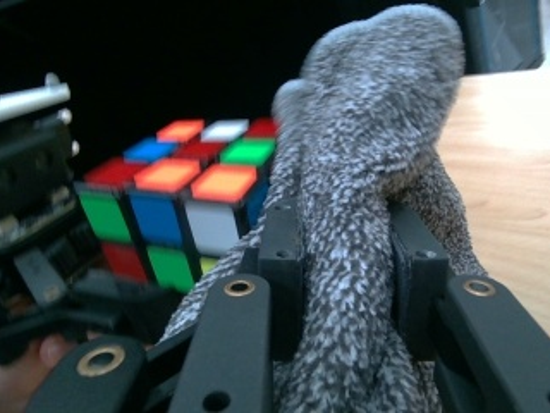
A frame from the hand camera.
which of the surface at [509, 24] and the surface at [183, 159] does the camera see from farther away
The surface at [509, 24]

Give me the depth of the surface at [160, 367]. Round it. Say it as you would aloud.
Three inches

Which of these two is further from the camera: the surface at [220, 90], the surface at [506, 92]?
The surface at [220, 90]

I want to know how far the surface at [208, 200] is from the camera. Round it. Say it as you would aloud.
Four inches

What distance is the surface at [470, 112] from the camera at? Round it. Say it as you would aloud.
Sixteen inches

